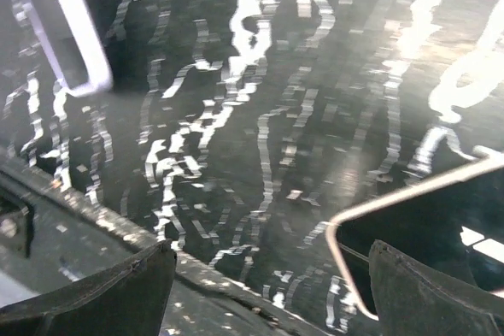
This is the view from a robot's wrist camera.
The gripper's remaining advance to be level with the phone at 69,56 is 162 millimetres.
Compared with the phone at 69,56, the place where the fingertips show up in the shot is lower.
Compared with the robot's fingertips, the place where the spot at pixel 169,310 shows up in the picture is lower.
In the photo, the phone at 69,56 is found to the left of the gripper.
